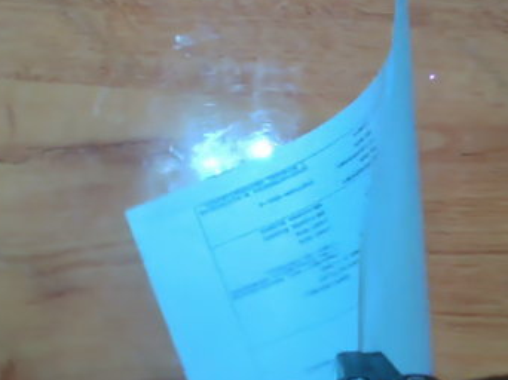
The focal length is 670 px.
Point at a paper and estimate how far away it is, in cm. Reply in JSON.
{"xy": [260, 270], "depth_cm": 41.6}
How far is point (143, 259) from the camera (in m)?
0.422
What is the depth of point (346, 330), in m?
0.407
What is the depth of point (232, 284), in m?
0.416
